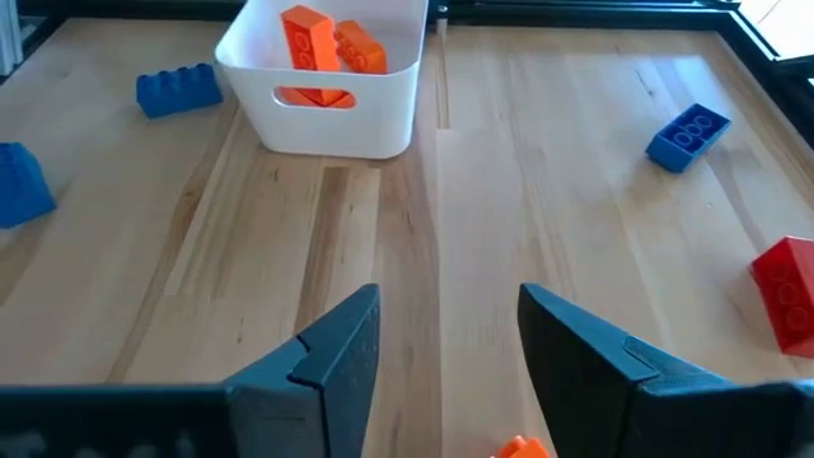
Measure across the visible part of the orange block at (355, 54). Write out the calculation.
Actual size ~ 3.3 cm
Opposite edges: (347, 64), (372, 37)
Apparent size = sqrt((372 - 347)**2 + (64 - 37)**2) = 37 px
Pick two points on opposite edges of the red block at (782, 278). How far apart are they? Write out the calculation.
Actual size ~ 7.0 cm
Opposite edges: (782, 239), (782, 351)
Apparent size = 351 - 239 = 112 px
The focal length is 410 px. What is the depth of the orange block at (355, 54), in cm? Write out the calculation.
Distance = focal length * actual size / apparent size = 410 * 3.3 / 37 = 36.6 cm
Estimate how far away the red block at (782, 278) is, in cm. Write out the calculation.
Distance = focal length * actual size / apparent size = 410 * 7.0 / 112 = 25.6 cm
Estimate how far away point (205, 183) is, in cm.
31.6
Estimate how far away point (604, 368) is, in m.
0.067
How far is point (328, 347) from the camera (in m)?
0.070
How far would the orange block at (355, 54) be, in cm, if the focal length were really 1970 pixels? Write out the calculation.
Distance = focal length * actual size / apparent size = 1970 * 3.3 / 37 = 175.7 cm
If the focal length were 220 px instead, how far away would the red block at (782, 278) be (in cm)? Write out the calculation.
Distance = focal length * actual size / apparent size = 220 * 7.0 / 112 = 13.8 cm
